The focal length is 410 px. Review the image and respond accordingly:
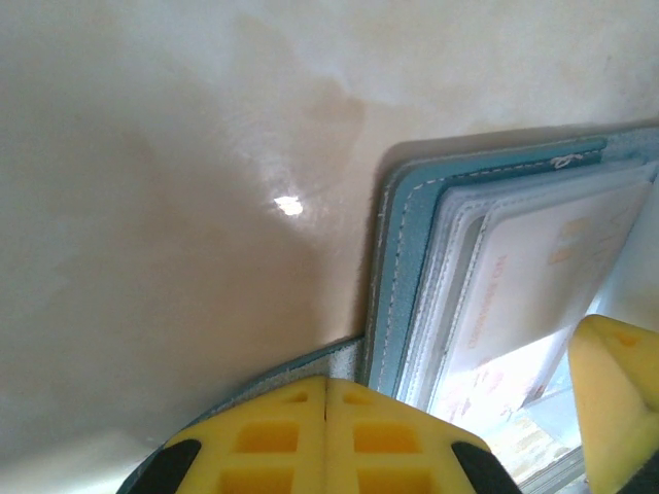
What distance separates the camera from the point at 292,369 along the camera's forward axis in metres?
0.084

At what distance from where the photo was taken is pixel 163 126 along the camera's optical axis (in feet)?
0.162

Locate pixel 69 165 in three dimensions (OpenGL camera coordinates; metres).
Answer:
(-0.030, 0.010, -0.047)

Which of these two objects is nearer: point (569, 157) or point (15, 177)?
point (15, 177)

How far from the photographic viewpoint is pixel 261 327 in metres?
0.075

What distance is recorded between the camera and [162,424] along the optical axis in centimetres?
7.7

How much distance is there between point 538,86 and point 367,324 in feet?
0.186

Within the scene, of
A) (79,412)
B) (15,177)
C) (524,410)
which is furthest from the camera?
(524,410)

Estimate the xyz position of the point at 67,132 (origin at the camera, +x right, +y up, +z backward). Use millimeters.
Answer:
(-29, 13, -45)

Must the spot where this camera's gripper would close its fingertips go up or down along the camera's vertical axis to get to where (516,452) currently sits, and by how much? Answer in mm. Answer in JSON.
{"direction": "down", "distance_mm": 68}

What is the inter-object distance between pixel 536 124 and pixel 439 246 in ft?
0.110

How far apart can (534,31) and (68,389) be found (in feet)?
0.317

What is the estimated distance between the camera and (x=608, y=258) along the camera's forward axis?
4.11 inches

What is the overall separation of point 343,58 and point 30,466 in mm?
83

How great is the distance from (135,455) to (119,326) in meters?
0.033

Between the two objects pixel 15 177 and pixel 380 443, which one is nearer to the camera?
pixel 15 177

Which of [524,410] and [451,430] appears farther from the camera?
[524,410]

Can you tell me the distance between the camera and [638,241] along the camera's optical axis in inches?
4.11

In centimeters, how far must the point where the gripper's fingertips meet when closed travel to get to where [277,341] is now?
2.4

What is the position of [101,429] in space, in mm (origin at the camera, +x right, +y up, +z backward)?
(-39, -32, -71)

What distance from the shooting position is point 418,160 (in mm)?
71

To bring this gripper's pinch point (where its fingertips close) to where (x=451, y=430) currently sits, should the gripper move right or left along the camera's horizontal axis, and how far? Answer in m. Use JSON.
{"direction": "right", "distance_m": 0.021}

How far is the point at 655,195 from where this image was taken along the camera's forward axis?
0.326 feet

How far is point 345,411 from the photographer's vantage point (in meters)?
0.075

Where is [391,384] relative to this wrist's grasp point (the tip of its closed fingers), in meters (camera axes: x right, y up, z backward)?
(0.015, 0.003, -0.001)

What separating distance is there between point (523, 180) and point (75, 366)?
0.277 ft

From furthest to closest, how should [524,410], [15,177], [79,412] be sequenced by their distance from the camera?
[524,410]
[79,412]
[15,177]
